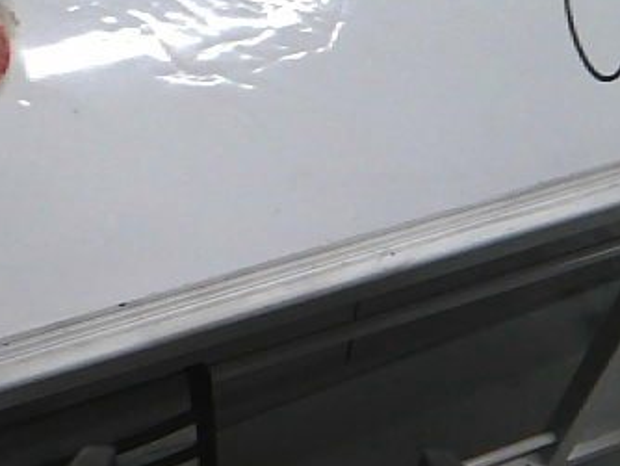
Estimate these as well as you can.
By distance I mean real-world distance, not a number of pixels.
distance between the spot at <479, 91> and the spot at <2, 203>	19 centimeters
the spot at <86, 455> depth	11 centimeters
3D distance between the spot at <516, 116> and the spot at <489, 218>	4 centimeters
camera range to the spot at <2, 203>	32 centimeters
